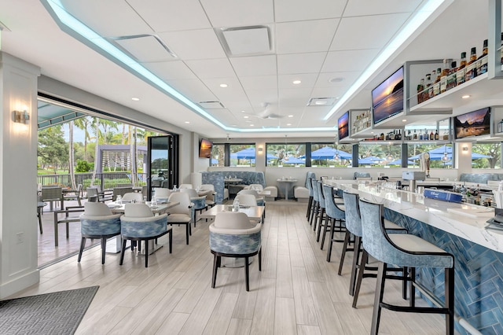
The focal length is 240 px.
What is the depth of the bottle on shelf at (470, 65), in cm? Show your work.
Opposite edges: (472, 47), (472, 79)
Actual size ≈ 30.6 cm
Apparent size = 79 − 47 = 32 px
Depth = focal length × actual size ÷ apparent size = 240 × 30.6 ÷ 32 = 229.5 cm
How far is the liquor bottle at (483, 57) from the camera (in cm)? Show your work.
Opposite edges: (484, 39), (483, 73)
Actual size ≈ 30.2 cm
Apparent size = √((484 − 483)² + (73 − 39)²) = 34 px
Depth = focal length × actual size ÷ apparent size = 240 × 30.2 ÷ 34 = 213.2 cm
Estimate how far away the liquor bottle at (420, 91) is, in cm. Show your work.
Opposite edges: (421, 78), (419, 103)
Actual size ≈ 33.8 cm
Apparent size = √((421 − 419)² + (103 − 78)²) = 25 px
Depth = focal length × actual size ÷ apparent size = 240 × 33.8 ÷ 25 = 324.5 cm
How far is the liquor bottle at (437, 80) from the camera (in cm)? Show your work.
Opposite edges: (437, 68), (436, 95)
Actual size ≈ 32.6 cm
Apparent size = √((437 − 436)² + (95 − 68)²) = 27 px
Depth = focal length × actual size ÷ apparent size = 240 × 32.6 ÷ 27 = 289.8 cm
